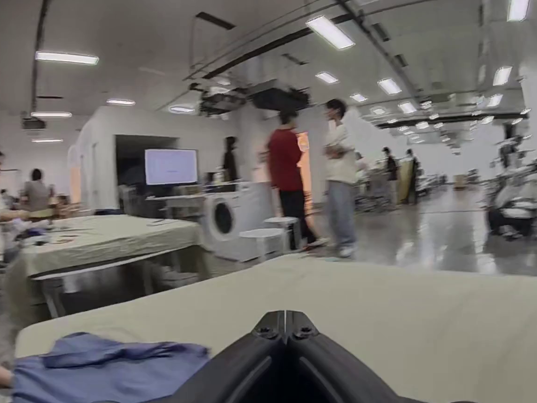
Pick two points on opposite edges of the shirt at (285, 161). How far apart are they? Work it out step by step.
Physical size ~ 70.6 cm
Edges: (285, 128), (285, 191)
Size in pixels = 191 - 128 = 63 px
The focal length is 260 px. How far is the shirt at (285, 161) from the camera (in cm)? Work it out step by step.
Depth = focal length * physical size / size in pixels = 260 * 70.6 / 63 = 291.4 cm
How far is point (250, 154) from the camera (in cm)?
820.9
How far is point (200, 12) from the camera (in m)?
5.08
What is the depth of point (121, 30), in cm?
478.9
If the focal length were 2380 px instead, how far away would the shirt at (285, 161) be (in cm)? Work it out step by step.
Depth = focal length * physical size / size in pixels = 2380 * 70.6 / 63 = 2667.1 cm
